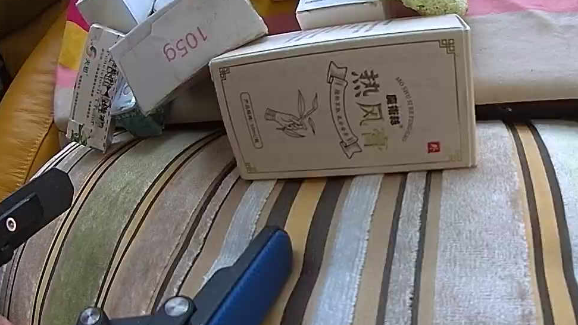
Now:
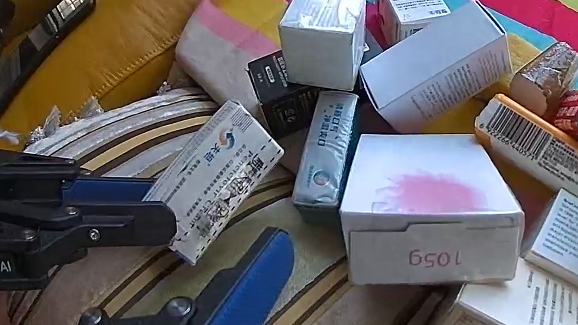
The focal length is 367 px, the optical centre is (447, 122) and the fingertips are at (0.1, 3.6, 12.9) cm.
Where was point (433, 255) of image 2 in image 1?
[181, 41]
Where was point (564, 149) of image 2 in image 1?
out of view
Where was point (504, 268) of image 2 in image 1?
[244, 19]
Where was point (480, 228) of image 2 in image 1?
out of view
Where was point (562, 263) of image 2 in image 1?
[330, 3]
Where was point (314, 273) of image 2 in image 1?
[163, 165]
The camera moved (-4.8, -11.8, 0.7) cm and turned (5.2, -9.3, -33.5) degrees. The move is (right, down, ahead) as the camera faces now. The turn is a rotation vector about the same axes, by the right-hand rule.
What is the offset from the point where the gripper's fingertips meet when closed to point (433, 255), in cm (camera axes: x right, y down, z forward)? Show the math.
Same point in image 1: (181, 41)
Lens distortion: too large to triangulate
Estimated depth ~ 12.6 cm
Right of the camera ~ -0.5 cm
Down from the camera ~ 4.8 cm
From the fingertips = (right, down, depth) - fingertips = (-0.5, 4.8, 12.6) - (0.1, 3.6, 12.9) = (-0.6, 1.2, -0.3) cm
Between the fingers? maybe
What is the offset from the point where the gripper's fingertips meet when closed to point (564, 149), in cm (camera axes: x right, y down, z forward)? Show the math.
Same point in image 1: out of view, so can't triangulate
Estimated depth ~ 18.0 cm
Right of the camera ~ 6.0 cm
Down from the camera ~ 1.4 cm
From the fingertips = (right, down, depth) - fingertips = (6.0, 1.4, 18.0) - (0.1, 3.6, 12.9) = (5.9, -2.2, 5.1) cm
Between the fingers? no
